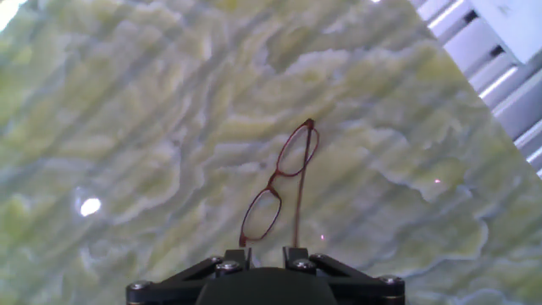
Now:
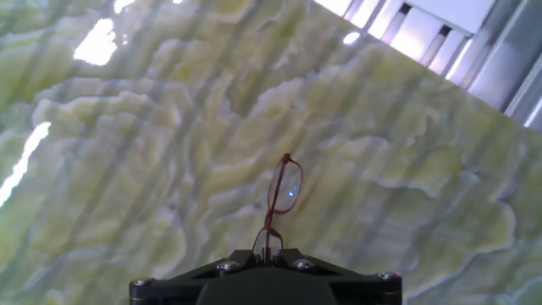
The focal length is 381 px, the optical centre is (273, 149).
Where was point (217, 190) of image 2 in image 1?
[227, 138]
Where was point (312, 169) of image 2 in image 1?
[328, 145]
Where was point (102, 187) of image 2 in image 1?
[102, 100]
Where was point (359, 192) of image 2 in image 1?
[364, 179]
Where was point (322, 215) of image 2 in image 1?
[323, 191]
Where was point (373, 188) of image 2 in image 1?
[378, 178]
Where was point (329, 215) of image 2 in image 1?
[329, 192]
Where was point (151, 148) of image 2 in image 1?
[168, 75]
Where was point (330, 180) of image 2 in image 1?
[342, 161]
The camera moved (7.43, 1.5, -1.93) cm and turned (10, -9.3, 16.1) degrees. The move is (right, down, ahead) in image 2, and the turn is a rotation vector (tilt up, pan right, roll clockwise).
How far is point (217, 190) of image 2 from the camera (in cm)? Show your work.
Match in image 1: (227, 138)
Lens distortion: small
With the camera's turn undone = (227, 138) rotated by (-10, 9.3, -16.1) degrees = (296, 209)
Parallax in x = 296 - 217 = 79 px
Pixels from centre = 296 - 273 = 23 px
Depth = (focal length * move right - pixels from centre * move ahead) / parallax = (381 * 7.43 - 23 * (-1.93)) / 79 = (2830.83 - (-44.39)) / 79 = 2875.22 / 79 = 36.4 cm
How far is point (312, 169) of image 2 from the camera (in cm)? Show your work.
Match in image 1: (328, 145)
Lens distortion: small
With the camera's turn undone = (328, 145) rotated by (-10, 9.3, -16.1) degrees = (400, 188)
Parallax in x = 400 - 312 = 88 px
Pixels from centre = 400 - 273 = 127 px
Depth = (focal length * move right - pixels from centre * move ahead) / parallax = (381 * 7.43 - 127 * (-1.93)) / 88 = (2830.83 - (-245.11)) / 88 = 3075.94 / 88 = 35.0 cm
